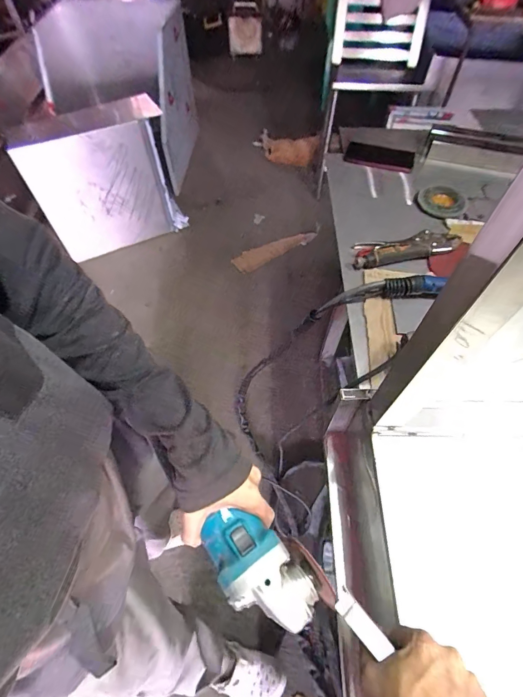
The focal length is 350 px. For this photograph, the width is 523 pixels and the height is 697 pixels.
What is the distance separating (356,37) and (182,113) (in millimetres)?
1109

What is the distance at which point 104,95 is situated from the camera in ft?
7.188

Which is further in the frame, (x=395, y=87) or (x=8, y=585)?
(x=395, y=87)

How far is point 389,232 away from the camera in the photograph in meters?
0.829

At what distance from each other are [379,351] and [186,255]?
1.453 metres

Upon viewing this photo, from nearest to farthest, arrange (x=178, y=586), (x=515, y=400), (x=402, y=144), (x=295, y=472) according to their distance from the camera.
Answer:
(x=515, y=400), (x=402, y=144), (x=178, y=586), (x=295, y=472)

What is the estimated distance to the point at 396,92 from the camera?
4.886 ft

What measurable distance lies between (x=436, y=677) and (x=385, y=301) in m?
0.467

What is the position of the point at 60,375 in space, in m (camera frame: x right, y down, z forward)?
(-0.165, 0.022, 0.289)

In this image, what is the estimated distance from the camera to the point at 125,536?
1.505 ft

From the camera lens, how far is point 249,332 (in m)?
1.585

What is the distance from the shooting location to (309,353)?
139.9 cm

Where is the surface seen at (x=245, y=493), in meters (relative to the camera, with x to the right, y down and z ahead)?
(-0.016, 0.152, 0.371)

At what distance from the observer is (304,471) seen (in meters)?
1.238

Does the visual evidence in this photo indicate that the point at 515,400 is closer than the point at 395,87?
Yes

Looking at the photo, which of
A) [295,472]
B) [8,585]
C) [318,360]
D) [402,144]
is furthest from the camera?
[318,360]

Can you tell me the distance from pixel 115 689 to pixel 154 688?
0.156m

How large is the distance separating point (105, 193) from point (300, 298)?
0.994m

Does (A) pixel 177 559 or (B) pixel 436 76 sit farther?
(B) pixel 436 76

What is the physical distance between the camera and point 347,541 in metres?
0.531

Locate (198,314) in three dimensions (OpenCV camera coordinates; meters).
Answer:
(-0.299, -0.161, 1.674)

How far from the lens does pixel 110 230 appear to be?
167.5 cm

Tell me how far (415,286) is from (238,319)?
111.8cm
